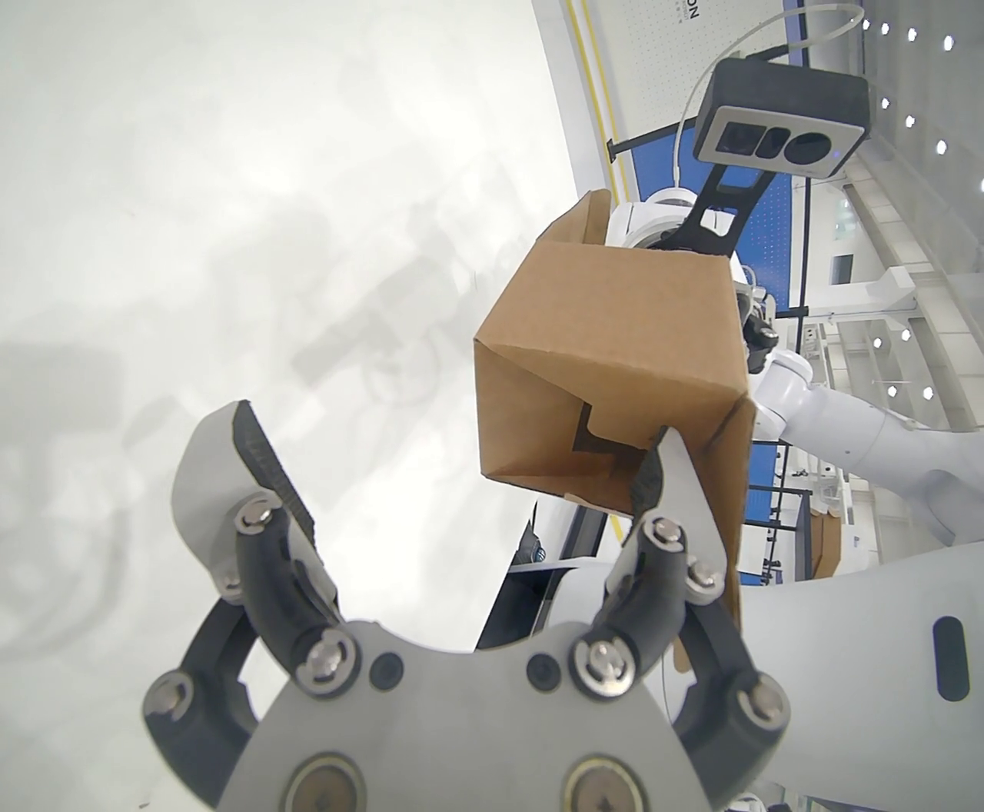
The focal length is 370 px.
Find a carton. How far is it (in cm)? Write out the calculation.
Position in the image: (616, 353)
Edges: (493, 306), (749, 445)
Span in the image = √((749 - 493)² + (445 - 306)²) = 291 px
Real span ≈ 9.0 cm
Depth = focal length × real span / span in the image = 370 × 9.0 / 291 = 11.4 cm
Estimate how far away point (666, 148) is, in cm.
238.2
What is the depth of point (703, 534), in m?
0.09
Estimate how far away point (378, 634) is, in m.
0.06
